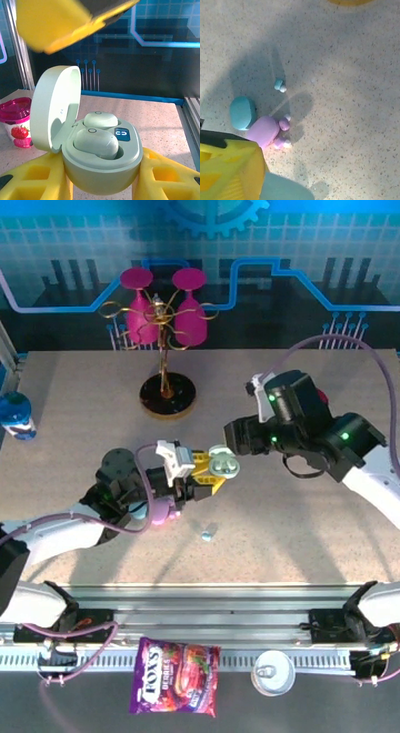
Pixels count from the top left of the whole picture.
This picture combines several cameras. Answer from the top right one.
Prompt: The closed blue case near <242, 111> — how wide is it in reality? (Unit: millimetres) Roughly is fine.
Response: 44 mm

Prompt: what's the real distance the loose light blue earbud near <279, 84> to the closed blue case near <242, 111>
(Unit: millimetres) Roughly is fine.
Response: 78 mm

